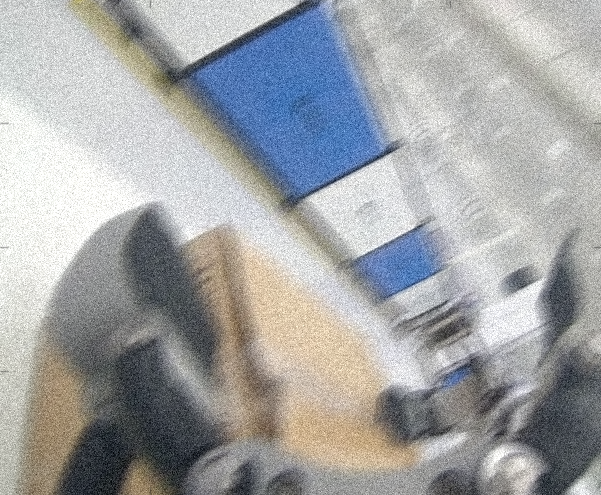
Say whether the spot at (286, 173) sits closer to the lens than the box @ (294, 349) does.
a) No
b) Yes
a) No
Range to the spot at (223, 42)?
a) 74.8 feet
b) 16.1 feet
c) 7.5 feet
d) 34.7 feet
c) 7.5 feet
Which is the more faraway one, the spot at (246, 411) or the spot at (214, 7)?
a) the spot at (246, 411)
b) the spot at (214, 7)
b) the spot at (214, 7)
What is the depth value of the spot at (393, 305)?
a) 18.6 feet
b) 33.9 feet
a) 18.6 feet
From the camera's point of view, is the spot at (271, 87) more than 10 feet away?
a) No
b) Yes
a) No
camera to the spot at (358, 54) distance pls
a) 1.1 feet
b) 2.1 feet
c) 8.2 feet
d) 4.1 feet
c) 8.2 feet
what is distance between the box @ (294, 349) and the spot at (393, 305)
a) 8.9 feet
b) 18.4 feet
b) 18.4 feet
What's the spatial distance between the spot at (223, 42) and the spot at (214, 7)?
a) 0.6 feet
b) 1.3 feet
a) 0.6 feet
